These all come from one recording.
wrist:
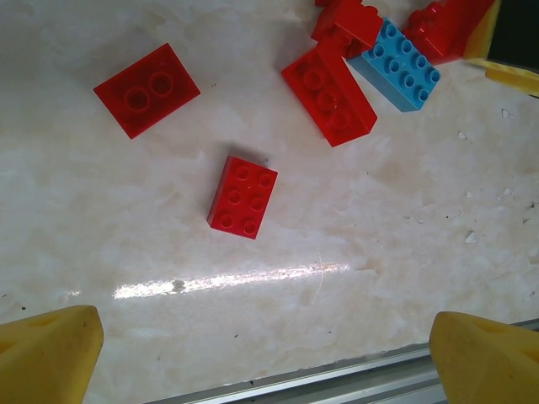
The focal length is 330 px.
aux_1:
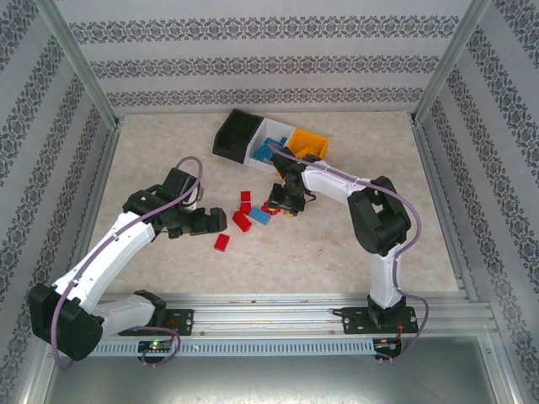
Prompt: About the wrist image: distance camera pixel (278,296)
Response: 258 mm

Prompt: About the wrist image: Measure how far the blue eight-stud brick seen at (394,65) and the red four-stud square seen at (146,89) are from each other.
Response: 166 mm

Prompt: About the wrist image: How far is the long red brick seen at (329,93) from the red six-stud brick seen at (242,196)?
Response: 87 mm

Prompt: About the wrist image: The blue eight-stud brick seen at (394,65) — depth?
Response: 229 mm

